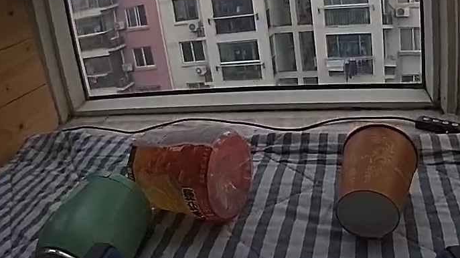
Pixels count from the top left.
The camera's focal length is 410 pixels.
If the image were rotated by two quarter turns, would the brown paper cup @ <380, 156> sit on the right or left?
left
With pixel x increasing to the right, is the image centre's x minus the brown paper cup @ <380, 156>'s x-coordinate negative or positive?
negative
